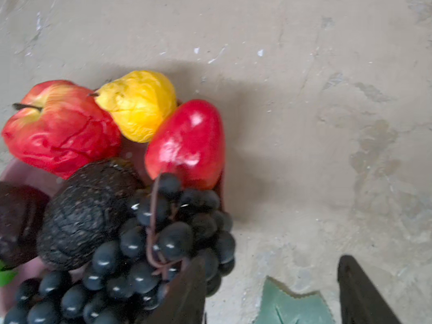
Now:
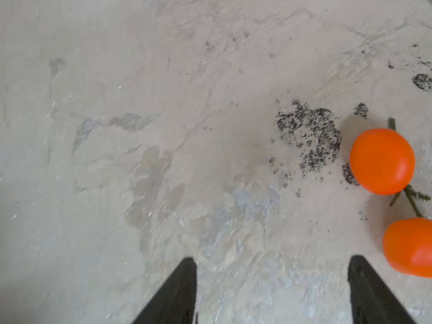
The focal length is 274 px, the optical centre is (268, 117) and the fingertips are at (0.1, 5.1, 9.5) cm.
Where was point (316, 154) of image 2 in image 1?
out of view
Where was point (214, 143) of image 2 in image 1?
out of view
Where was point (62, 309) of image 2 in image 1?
[285, 194]
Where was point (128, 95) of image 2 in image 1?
[375, 72]
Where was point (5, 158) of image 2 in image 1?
[273, 68]
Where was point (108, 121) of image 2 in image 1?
[354, 82]
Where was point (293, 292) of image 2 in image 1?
out of view
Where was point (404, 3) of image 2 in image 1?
out of view
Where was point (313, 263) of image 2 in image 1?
out of view
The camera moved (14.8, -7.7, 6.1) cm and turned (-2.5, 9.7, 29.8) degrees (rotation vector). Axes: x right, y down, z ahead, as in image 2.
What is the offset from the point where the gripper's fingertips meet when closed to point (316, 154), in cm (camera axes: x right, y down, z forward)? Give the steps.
In image 1: out of view, so can't triangulate
Depth ≈ 21.8 cm
Right of the camera ≈ 3.8 cm
Down from the camera ≈ 2.7 cm
From the fingertips = (right, down, depth) − fingertips = (3.8, 2.7, 21.8) − (0.1, 5.1, 9.5) = (3.7, -2.4, 12.3) cm
Between the fingers? no
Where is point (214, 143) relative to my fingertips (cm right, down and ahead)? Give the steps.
In image 1: out of view, so can't triangulate
Depth ≈ 22.5 cm
Right of the camera ≈ -4.5 cm
Down from the camera ≈ 1.9 cm
From the fingertips = (right, down, depth) − fingertips = (-4.5, 1.9, 22.5) − (0.1, 5.1, 9.5) = (-4.6, -3.2, 13.0) cm
Between the fingers? no
